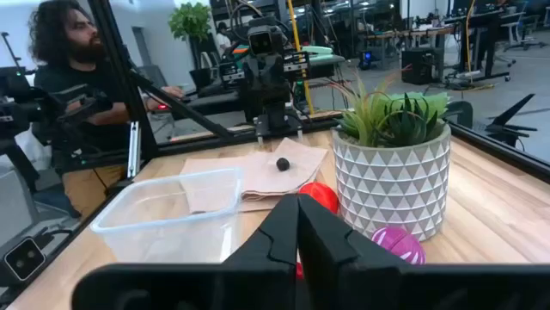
**Question:** Sharing only one half of the picture, left or right, which half would mostly show the plant pot at (392, 180)?
**Answer:** Right.

**Question:** To blur out the plant pot at (392, 180) for privacy, which half of the image can stay sharp, right or left?
**Answer:** Left.

